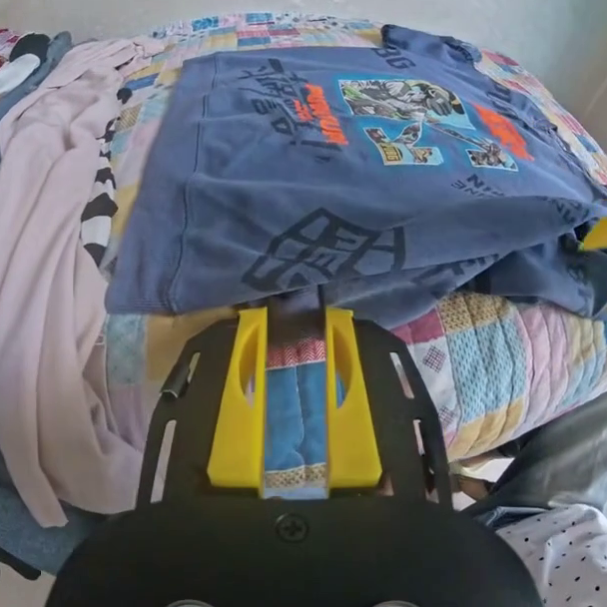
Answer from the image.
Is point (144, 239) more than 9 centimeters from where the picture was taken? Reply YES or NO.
YES

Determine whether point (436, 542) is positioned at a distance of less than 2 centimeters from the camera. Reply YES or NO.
NO

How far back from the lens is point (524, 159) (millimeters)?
about 254 millimeters

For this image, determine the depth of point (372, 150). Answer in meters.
about 0.234 meters

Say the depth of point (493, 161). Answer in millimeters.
about 241 millimeters

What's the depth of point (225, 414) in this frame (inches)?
about 2.9 inches

